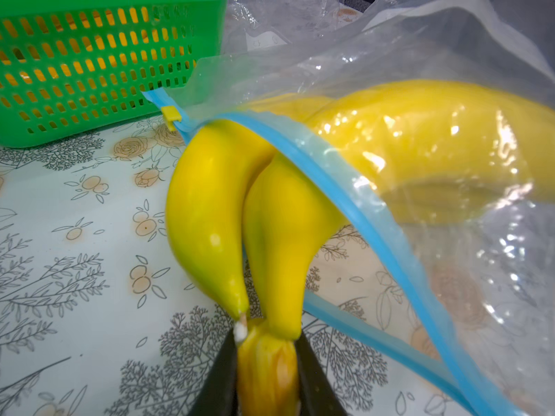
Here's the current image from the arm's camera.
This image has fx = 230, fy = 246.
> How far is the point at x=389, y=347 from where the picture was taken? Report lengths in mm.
127 mm
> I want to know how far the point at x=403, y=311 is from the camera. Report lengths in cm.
14.2 cm
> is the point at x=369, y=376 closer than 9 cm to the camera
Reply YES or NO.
NO
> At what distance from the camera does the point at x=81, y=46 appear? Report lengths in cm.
14.2 cm
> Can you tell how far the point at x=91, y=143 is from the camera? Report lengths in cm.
18.8 cm
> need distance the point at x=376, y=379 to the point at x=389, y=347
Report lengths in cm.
1.6 cm
